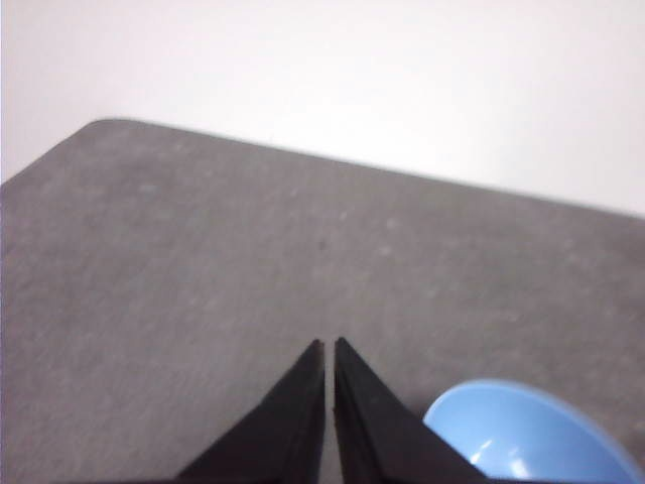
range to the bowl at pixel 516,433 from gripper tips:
0.24 m.
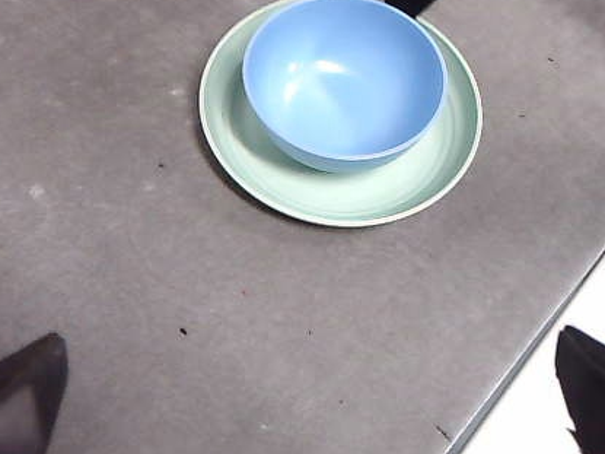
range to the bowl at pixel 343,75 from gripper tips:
0.40 m.
